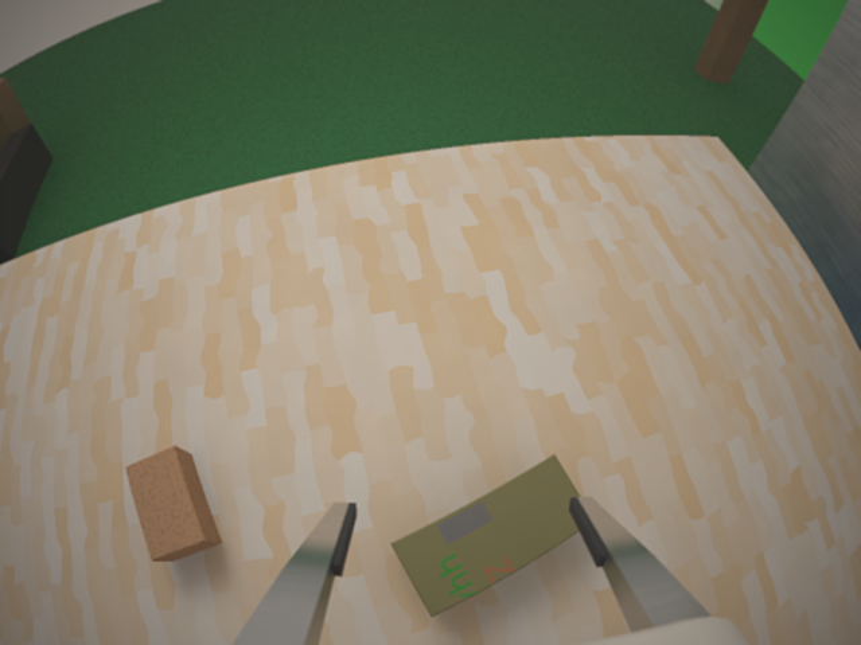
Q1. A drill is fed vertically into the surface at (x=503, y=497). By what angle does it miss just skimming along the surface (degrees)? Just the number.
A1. 90

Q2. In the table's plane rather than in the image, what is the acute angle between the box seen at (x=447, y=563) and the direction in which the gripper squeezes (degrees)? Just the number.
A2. 28

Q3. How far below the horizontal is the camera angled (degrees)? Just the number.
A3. 61

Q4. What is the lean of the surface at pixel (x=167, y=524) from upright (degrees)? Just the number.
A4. 90

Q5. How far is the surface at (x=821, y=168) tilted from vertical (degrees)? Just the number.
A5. 0

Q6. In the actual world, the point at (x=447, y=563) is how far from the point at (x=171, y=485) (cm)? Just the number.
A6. 13.9

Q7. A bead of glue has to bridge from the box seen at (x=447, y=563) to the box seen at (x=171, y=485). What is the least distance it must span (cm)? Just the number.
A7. 9.0

